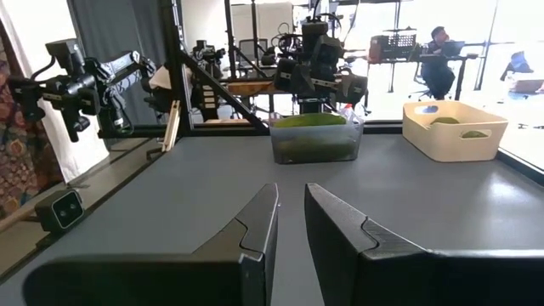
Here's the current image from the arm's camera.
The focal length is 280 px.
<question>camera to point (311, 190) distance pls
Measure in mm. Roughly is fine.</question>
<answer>98 mm.</answer>
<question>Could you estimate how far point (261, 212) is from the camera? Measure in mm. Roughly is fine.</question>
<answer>79 mm.</answer>
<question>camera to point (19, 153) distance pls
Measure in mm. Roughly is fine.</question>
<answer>1958 mm.</answer>
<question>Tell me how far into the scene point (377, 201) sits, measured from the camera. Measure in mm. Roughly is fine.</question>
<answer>430 mm.</answer>
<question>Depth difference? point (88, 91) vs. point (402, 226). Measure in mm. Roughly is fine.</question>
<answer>226 mm.</answer>
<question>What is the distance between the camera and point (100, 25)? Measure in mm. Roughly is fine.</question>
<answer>2756 mm.</answer>
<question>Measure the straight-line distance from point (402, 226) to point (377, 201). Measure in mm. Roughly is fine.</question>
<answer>67 mm.</answer>
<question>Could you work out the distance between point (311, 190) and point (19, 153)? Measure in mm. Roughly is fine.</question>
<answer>2601 mm.</answer>
